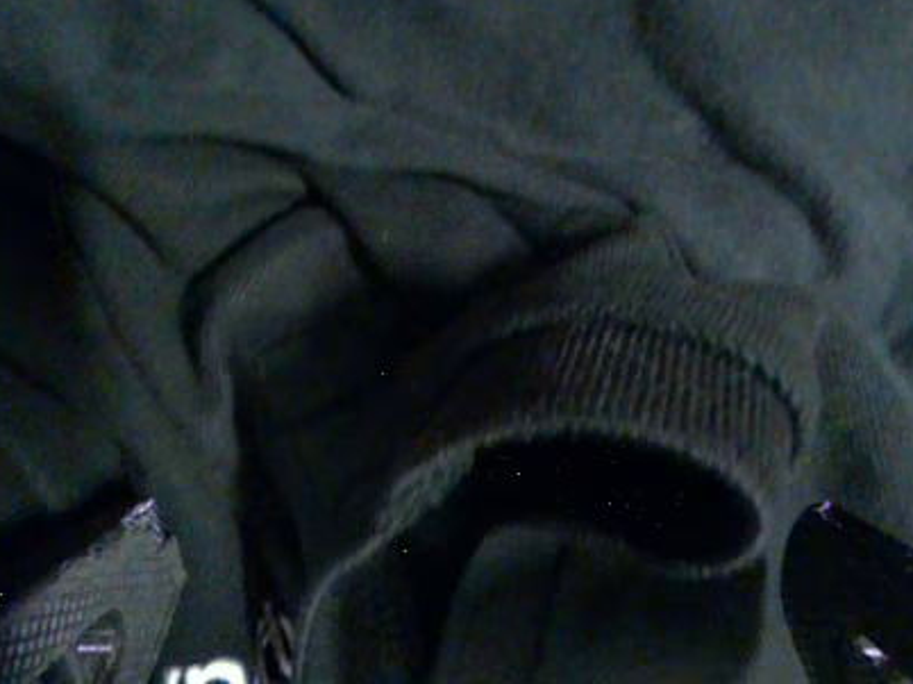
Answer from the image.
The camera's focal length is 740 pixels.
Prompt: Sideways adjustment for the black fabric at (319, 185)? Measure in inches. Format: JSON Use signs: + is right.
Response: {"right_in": -1.0}

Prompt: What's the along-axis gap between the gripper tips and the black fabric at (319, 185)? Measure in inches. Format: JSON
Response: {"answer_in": 1.5}

